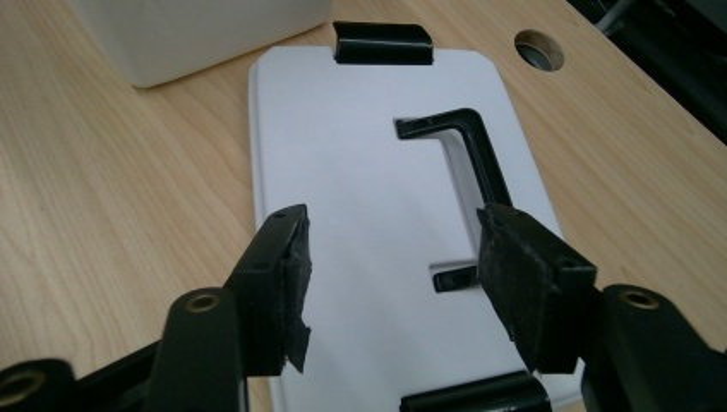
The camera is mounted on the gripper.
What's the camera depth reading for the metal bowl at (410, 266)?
I don't see any metal bowl in this image.
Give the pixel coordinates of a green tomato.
This photo doesn't show any green tomato.
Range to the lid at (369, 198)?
214 mm
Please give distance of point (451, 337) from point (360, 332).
47 mm
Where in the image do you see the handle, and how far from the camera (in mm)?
(467, 143), 226 mm
